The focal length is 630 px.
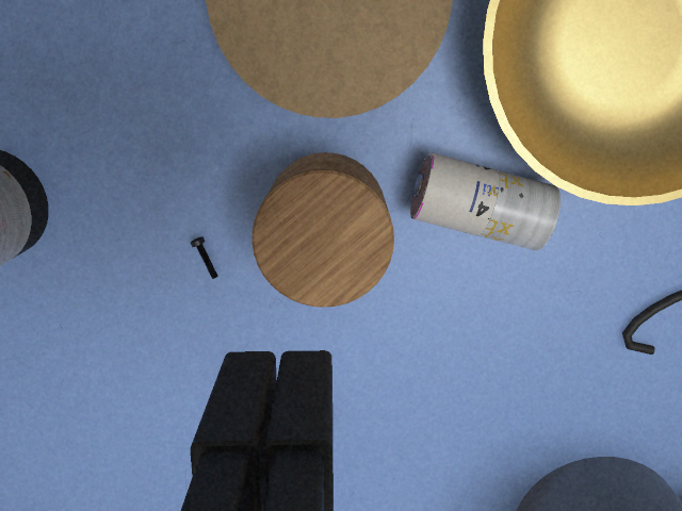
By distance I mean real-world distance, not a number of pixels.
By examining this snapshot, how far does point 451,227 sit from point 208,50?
0.370 feet

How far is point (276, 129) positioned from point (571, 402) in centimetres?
17.5

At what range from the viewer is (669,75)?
23.4 cm

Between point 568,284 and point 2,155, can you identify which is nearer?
point 2,155

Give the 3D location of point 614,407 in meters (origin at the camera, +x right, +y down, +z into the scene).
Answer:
(0.122, 0.068, 0.279)

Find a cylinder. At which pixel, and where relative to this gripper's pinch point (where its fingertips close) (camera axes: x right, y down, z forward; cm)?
(323, 231), offset (0.6, -3.5, 8.5)

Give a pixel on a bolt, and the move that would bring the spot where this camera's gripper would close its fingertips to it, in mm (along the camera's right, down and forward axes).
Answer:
[205, 257], offset (-43, -27, 131)

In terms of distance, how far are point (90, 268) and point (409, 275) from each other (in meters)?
0.133

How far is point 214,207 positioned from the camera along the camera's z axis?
0.253 m

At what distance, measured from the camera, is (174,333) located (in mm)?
269

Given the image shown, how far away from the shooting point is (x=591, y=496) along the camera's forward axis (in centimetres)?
26.4

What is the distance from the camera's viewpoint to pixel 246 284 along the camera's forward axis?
262mm

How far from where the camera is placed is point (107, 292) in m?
0.263

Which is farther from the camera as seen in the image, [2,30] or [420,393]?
[420,393]

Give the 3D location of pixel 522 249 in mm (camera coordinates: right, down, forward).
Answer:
(75, -2, 258)

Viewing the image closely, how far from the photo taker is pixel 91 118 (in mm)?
243

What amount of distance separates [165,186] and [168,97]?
35mm

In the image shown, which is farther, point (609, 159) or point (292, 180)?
point (609, 159)

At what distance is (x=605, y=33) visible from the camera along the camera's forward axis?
0.229 meters

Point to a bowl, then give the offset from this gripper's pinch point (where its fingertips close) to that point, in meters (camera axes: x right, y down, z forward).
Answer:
(590,93), offset (0.106, -0.088, 0.112)

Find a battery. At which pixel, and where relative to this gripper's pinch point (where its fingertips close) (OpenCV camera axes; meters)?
[485,202], offset (0.064, -0.046, 0.102)
